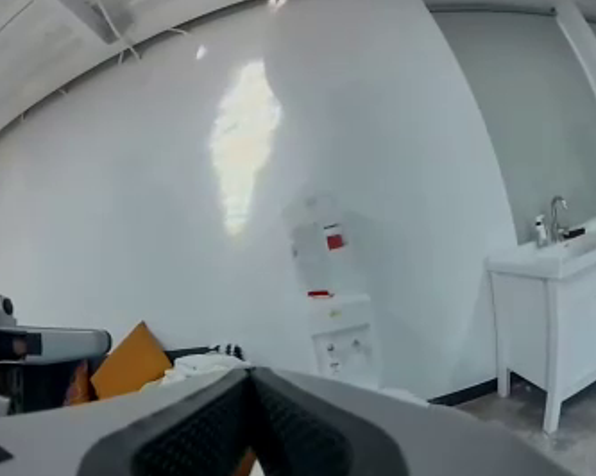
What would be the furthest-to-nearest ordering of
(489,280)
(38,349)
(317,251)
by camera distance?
(489,280), (317,251), (38,349)

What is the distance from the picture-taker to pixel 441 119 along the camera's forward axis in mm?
1398

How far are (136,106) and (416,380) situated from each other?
2.38 m

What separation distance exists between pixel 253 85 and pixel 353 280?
1217 mm

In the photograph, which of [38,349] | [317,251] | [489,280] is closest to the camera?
[38,349]

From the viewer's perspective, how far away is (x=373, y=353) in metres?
1.09

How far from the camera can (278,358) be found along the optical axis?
140.5 cm

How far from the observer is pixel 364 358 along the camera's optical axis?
3.593ft

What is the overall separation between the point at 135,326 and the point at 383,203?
1616 millimetres

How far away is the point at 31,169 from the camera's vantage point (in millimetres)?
1516

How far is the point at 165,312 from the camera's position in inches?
56.54

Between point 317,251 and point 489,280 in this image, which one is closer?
point 317,251

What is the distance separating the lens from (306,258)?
1.16 meters

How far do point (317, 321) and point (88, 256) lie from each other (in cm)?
151.8

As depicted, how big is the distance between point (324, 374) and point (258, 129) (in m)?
1.28

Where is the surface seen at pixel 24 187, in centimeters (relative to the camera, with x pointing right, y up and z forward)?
(-219.5, 41.7, 151.4)

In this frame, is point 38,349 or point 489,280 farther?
point 489,280

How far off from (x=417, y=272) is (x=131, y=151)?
183.2 cm

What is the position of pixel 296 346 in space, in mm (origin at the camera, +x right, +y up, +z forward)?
(-1, -579, 1402)

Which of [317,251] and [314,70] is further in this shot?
[314,70]

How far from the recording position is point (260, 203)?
1428 mm

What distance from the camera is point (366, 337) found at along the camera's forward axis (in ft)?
3.56

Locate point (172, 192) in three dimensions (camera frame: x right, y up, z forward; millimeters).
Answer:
(-724, 268, 1453)
